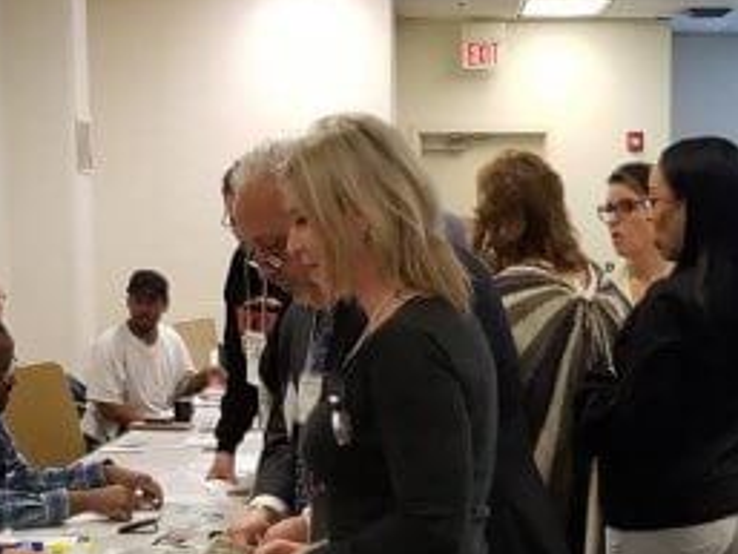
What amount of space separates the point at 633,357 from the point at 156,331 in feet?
12.0

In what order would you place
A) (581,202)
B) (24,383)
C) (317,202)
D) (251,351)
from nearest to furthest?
(317,202) < (251,351) < (24,383) < (581,202)

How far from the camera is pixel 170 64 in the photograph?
925cm

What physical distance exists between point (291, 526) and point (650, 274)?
175 centimetres

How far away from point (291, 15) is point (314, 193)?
7.40m

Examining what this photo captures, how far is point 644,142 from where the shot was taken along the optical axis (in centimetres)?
1082

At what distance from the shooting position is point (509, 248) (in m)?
3.36

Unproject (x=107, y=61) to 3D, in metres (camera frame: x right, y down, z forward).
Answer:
(-1.52, -1.25, 9.27)

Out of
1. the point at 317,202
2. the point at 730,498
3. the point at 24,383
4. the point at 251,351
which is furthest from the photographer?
the point at 24,383

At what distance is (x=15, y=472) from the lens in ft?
13.3

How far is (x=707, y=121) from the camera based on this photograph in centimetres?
1217

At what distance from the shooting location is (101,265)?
9.24 m

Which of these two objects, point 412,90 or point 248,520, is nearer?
point 248,520

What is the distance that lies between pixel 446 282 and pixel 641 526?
1.28 metres

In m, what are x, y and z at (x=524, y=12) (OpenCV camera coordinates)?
(1.05, -1.77, 10.73)

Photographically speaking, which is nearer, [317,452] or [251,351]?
[317,452]

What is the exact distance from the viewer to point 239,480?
4455mm

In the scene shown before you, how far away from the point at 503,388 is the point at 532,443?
89 centimetres

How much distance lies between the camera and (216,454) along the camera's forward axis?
4.58 metres

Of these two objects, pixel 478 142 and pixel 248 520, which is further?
pixel 478 142

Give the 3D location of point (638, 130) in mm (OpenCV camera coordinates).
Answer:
(1850, -1000, 10852)

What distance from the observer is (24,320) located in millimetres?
7996

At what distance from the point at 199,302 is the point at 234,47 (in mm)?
1495
